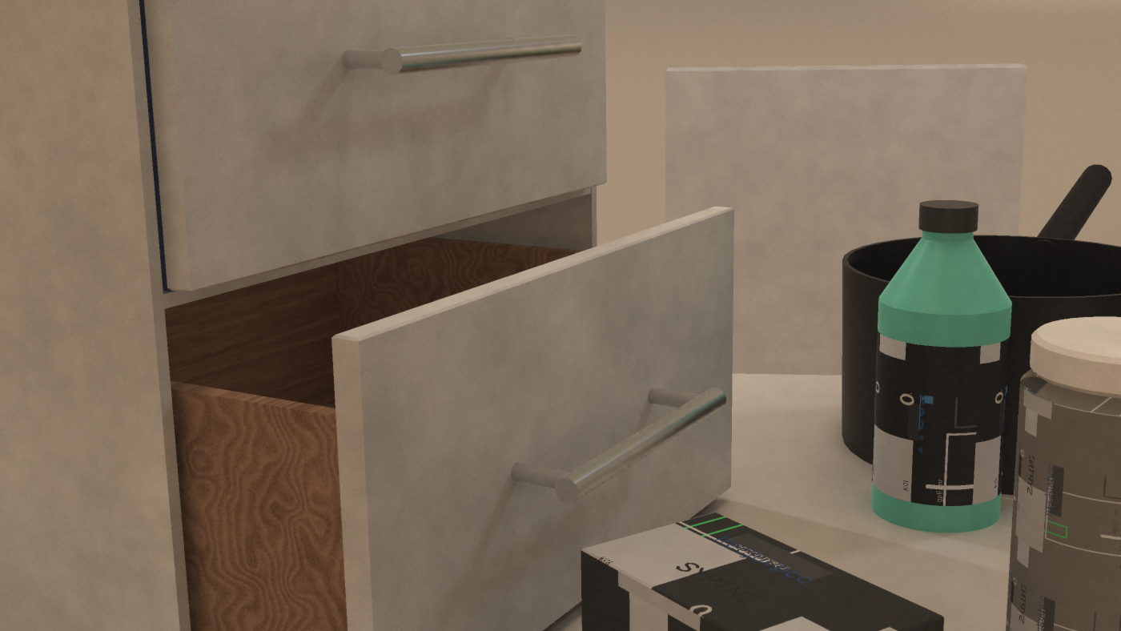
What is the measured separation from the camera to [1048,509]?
0.53 meters

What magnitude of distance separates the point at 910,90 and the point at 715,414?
139.5 centimetres

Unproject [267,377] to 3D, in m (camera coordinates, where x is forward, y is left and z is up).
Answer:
(0.855, 0.177, -0.038)

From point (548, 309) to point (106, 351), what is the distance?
0.18m

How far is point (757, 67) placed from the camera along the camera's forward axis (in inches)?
81.36

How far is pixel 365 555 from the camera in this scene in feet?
1.67

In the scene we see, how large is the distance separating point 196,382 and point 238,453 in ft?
0.93

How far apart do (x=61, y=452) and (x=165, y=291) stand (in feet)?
0.29

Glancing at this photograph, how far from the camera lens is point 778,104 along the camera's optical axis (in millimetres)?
2071

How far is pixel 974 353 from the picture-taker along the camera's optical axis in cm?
72.6

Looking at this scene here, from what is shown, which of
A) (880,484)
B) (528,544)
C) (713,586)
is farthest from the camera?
(880,484)

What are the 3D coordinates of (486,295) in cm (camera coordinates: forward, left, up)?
(55.8, 2.9, 0.8)

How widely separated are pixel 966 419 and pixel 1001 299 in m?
0.07

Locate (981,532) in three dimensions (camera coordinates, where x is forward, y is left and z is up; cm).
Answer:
(74.7, -22.2, -11.5)

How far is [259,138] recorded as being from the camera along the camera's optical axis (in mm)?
549

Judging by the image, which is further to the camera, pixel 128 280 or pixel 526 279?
pixel 526 279

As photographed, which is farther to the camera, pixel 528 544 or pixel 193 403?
pixel 528 544

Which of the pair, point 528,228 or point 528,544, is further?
point 528,228

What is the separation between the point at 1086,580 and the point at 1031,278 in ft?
1.53

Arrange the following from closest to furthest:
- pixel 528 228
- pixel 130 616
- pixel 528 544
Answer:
pixel 130 616 < pixel 528 544 < pixel 528 228

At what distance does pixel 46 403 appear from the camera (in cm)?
56.8

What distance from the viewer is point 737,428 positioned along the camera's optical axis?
93.0 centimetres

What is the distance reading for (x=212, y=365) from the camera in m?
0.81
